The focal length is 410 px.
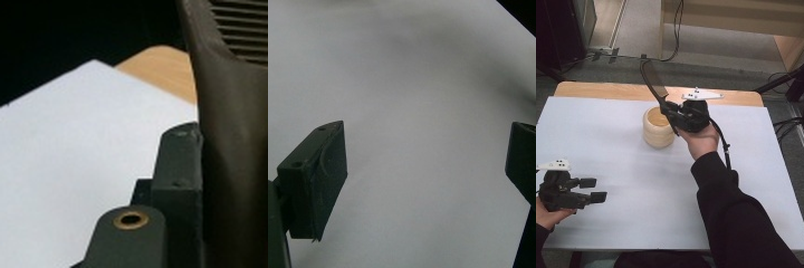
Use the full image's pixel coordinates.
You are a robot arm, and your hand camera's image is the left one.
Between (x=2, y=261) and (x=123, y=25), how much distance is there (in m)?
1.035

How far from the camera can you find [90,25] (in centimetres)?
118.3

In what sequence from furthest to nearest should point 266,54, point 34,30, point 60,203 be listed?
point 34,30 → point 60,203 → point 266,54

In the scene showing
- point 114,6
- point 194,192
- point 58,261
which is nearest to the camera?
point 194,192

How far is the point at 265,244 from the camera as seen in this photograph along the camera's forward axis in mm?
88

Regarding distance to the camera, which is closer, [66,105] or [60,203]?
[60,203]

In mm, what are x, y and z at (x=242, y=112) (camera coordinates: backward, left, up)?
(-94, -26, 5)

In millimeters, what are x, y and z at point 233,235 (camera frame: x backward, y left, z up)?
(-88, -22, -23)

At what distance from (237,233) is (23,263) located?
26.1cm

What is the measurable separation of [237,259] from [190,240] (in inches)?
0.73

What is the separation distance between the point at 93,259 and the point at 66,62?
1.130 meters

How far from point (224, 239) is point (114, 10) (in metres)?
1.199

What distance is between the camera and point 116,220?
73 millimetres

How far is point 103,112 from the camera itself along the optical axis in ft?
1.477

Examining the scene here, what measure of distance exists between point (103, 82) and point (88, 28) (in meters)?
0.728

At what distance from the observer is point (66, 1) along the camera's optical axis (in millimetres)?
1113

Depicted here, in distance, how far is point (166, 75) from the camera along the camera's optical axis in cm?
52.4

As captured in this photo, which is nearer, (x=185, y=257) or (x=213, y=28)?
(x=185, y=257)

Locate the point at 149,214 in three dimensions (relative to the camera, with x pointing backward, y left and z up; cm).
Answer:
(-7.4, -0.3, -1.5)

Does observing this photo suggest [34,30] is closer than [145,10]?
Yes

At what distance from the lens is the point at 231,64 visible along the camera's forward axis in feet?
0.314

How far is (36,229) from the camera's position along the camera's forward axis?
34.0 centimetres

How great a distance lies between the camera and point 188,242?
76 millimetres
